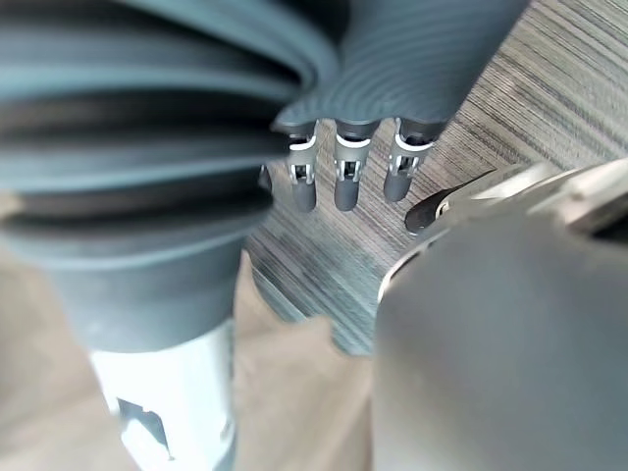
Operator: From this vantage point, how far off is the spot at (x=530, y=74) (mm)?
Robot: Roughly 486 mm from the viewpoint.
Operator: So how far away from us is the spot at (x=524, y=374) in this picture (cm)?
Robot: Around 9 cm.
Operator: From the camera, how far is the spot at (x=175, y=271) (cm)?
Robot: That's 6 cm.
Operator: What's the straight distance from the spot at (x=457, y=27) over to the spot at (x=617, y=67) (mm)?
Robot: I'd say 639 mm.
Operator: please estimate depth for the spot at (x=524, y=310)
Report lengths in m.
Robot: Roughly 0.10 m.
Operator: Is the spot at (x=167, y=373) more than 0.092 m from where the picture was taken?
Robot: No.
